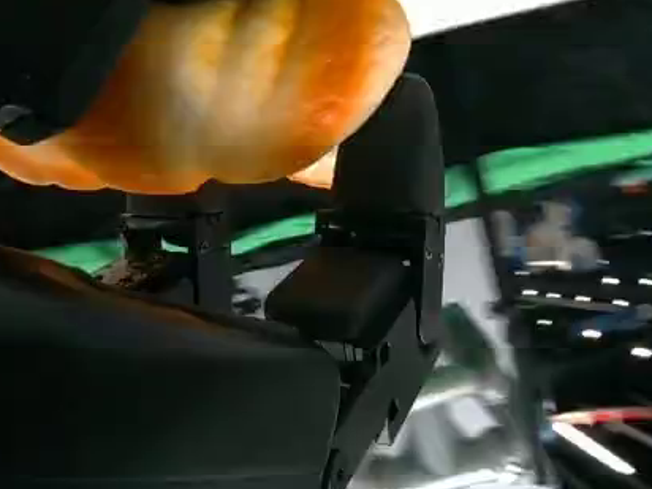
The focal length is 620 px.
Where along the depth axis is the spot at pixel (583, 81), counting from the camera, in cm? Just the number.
76.2
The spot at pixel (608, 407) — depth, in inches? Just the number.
175.2
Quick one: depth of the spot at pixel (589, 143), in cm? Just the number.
76.7
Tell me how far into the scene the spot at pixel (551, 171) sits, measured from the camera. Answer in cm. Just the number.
87.7
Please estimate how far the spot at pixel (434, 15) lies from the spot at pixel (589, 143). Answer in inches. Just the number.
17.4
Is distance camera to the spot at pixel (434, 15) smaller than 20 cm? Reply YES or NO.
NO
